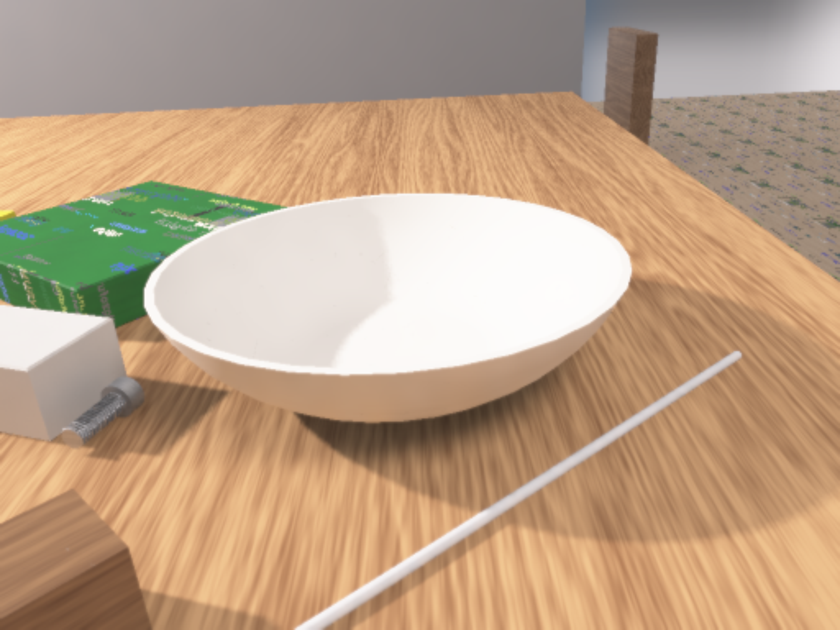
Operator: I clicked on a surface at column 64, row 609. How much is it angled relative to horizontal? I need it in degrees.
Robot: 90
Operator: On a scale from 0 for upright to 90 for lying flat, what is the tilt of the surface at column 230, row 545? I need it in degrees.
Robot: 90
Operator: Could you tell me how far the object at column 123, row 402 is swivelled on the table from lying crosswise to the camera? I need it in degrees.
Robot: 74
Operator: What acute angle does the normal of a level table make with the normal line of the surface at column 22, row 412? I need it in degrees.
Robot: 90
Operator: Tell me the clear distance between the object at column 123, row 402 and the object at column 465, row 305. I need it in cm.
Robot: 2
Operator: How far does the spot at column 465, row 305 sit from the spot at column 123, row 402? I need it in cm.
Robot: 14
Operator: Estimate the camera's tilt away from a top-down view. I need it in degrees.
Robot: 65
